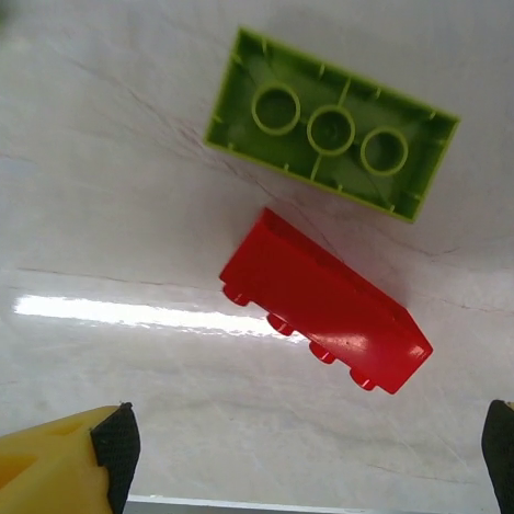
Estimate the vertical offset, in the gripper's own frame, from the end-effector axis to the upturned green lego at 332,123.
5.5 centimeters up
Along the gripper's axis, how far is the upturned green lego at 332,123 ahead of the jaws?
roughly 5.9 centimeters
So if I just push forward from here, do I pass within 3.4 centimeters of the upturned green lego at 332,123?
no
